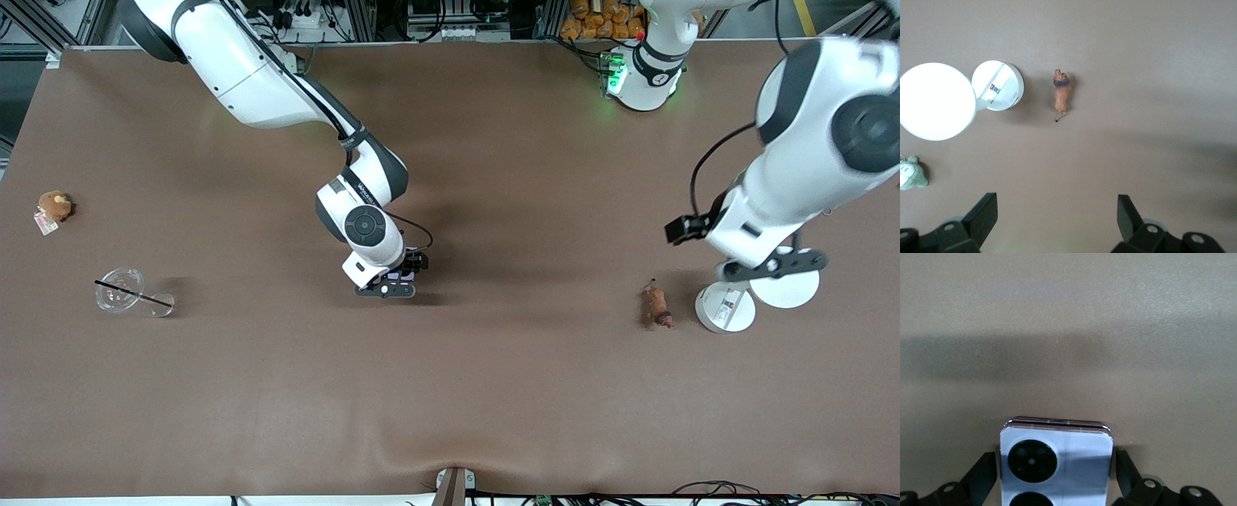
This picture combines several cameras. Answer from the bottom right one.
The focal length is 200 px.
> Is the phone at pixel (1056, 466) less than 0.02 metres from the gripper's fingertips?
no
